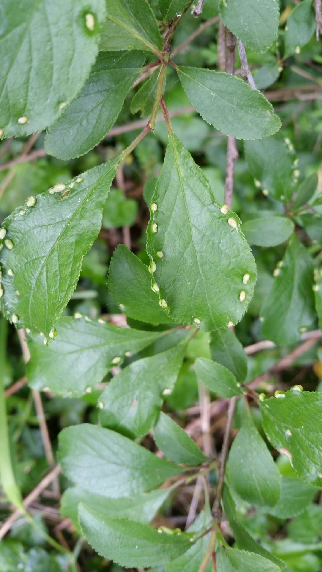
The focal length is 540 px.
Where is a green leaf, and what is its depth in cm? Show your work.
Location: (196, 247)
Edges: (170, 134), (219, 326)
Size in the image = √((219 - 170)² + (326 - 134)²) = 198 px
Physical size ≈ 5.0 cm
Distance = focal length · physical size / size in the image = 540 · 5.0 / 198 = 13.6 cm
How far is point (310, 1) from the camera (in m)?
0.174
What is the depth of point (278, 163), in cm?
19.2
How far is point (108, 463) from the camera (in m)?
0.184
